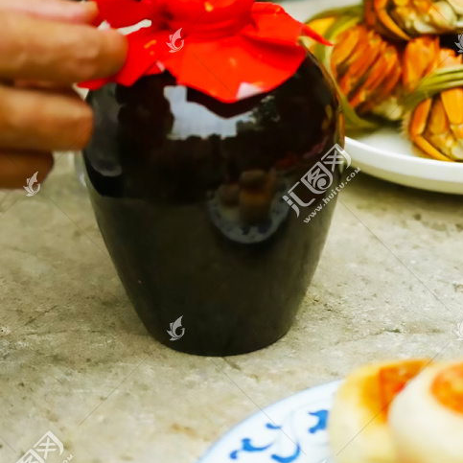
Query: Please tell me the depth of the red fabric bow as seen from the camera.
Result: 56.6 centimeters.
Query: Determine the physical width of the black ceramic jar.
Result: 10.0 centimeters.
